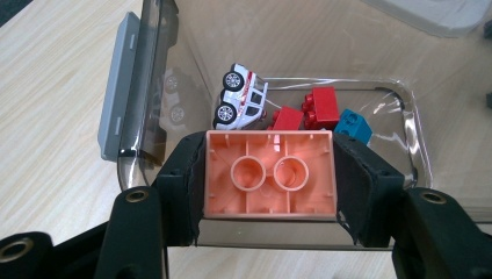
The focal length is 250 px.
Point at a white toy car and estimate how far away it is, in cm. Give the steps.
Pixel: (240, 99)
Edge pixels: (221, 95), (263, 105)
Apparent size = √((263 - 221)² + (105 - 95)²) = 43 px
True size ≈ 3.7 cm
Depth = focal length · true size / apparent size = 250 · 3.7 / 43 = 21.5 cm
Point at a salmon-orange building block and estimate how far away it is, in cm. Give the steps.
Pixel: (269, 174)
Edge pixels: (269, 130), (269, 217)
Apparent size = 217 - 130 = 87 px
True size ≈ 3.1 cm
Depth = focal length · true size / apparent size = 250 · 3.1 / 87 = 8.9 cm
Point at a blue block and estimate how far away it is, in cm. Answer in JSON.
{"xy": [354, 124], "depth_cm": 20.7}
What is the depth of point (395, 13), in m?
0.277
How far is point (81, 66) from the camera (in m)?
0.271
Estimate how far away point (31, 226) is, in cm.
22.1
